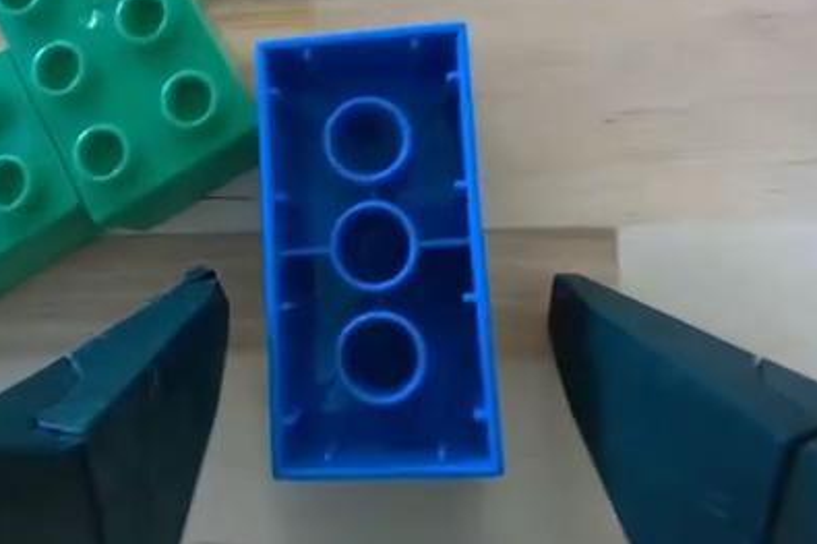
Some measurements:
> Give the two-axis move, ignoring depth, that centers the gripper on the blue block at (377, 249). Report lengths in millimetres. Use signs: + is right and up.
-3, 12
